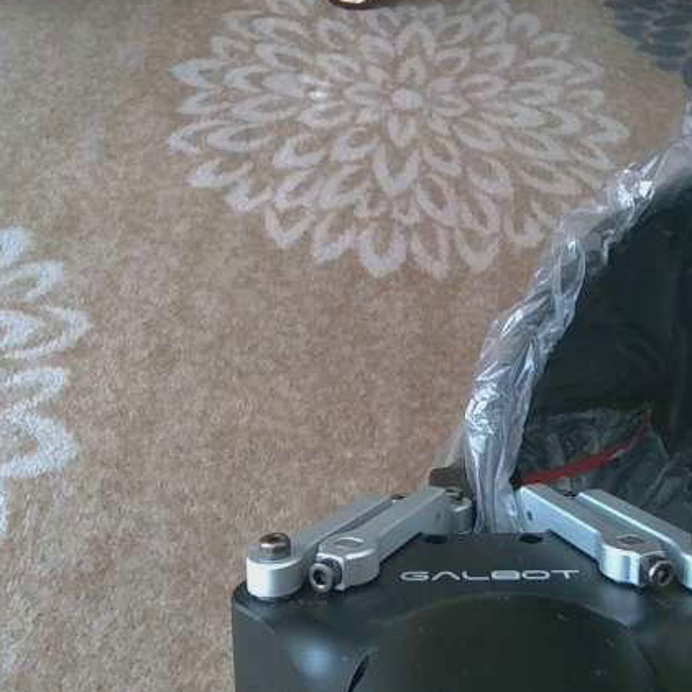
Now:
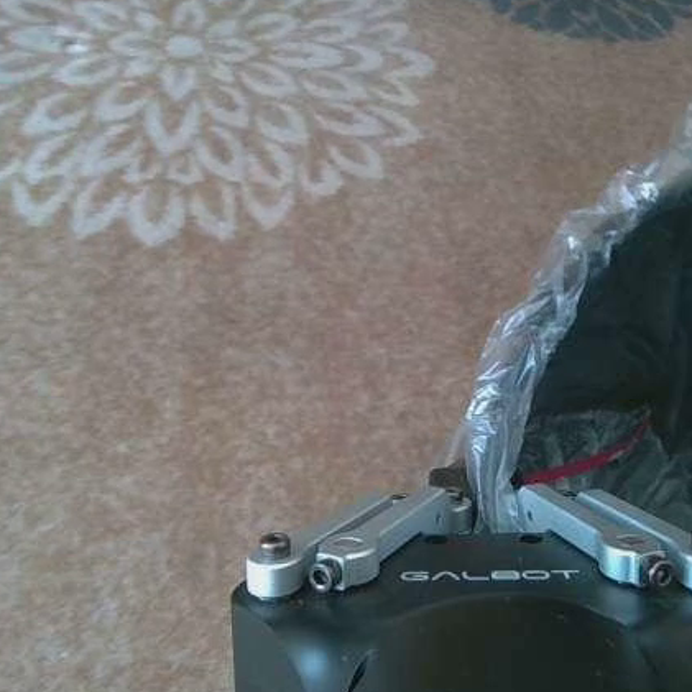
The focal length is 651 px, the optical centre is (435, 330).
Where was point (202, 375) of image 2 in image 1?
[418, 399]
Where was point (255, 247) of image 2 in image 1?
[465, 287]
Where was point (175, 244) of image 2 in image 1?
[396, 277]
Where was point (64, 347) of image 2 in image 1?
[304, 358]
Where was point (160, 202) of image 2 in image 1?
[384, 238]
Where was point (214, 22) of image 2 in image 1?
[433, 78]
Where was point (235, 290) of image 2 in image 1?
[447, 324]
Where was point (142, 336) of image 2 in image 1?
[368, 356]
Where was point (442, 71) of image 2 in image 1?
[635, 139]
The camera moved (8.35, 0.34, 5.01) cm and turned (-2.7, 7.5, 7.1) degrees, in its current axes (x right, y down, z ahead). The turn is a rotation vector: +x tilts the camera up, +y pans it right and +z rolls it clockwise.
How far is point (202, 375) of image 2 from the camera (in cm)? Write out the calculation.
Match in image 1: (418, 399)
Lens distortion: small
Corrected for the turn = (418, 399) rotated by (2.7, -7.5, -7.1) degrees = (339, 376)
Disparity in x = 339 − 202 = 137 px
Pixels from centre = 339 − 435 = -96 px
Depth = (focal length × move right − pixels from centre × move ahead) / disparity = (651 × 8.35 − (-96) × 5.01) / 137 = (5435.85 − (-480.96)) / 137 = 5916.81 / 137 = 43.2 cm
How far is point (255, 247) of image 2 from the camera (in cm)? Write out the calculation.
Match in image 1: (465, 287)
Lens distortion: small
Corrected for the turn = (465, 287) rotated by (2.7, -7.5, -7.1) degrees = (372, 258)
Disparity in x = 372 − 255 = 117 px
Pixels from centre = 372 − 435 = -63 px
Depth = (focal length × move right − pixels from centre × move ahead) / disparity = (651 × 8.35 − (-63) × 5.01) / 117 = (5435.85 − (-315.63)) / 117 = 5751.48 / 117 = 49.2 cm
